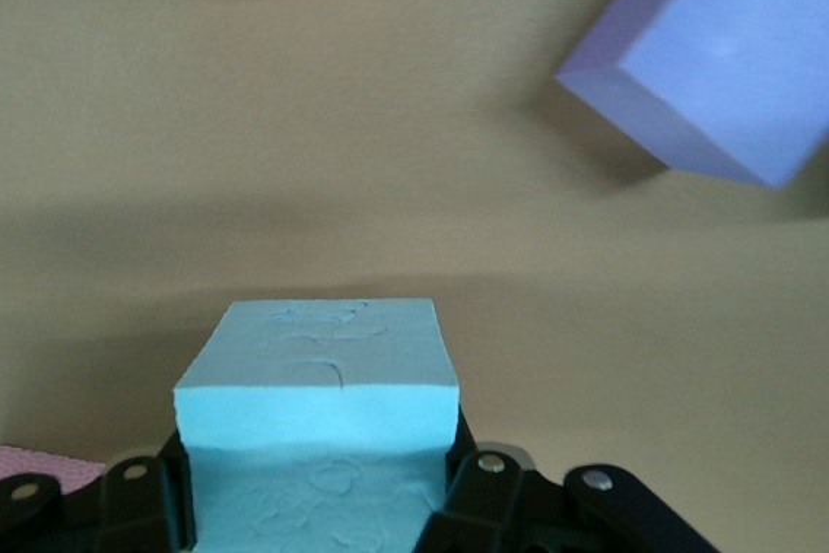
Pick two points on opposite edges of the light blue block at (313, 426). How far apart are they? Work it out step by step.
Real size ≈ 5.9 cm
Edges: (178, 426), (456, 426)
Size in pixels = 456 − 178 = 278 px
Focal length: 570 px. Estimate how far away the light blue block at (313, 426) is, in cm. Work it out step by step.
Depth = focal length × real size / size in pixels = 570 × 5.9 / 278 = 12.1 cm
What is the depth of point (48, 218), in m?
0.232
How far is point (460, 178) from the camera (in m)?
0.223
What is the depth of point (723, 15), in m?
0.154
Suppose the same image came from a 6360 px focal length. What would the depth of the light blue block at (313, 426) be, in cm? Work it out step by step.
Depth = focal length × real size / size in pixels = 6360 × 5.9 / 278 = 135.0 cm
